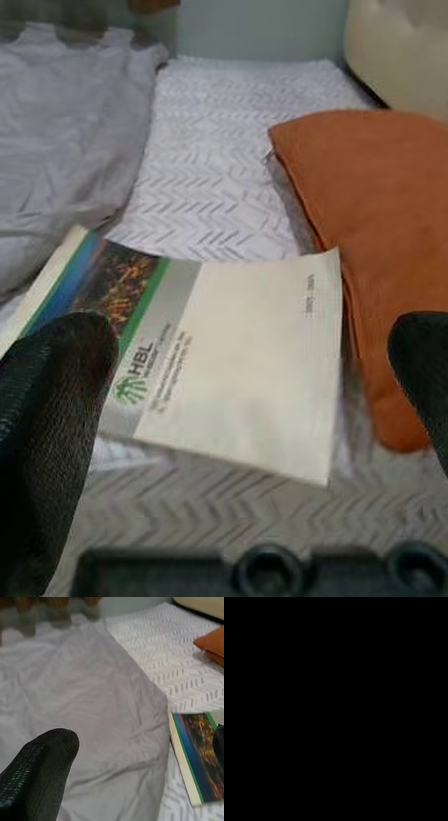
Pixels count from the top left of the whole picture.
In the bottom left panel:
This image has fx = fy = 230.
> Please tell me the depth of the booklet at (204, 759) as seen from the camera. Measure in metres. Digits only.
0.403
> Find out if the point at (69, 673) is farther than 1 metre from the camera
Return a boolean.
False
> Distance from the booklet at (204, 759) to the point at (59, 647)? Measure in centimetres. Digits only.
61.4
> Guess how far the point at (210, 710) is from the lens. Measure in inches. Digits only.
19.9
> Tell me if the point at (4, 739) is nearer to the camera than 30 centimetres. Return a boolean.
False
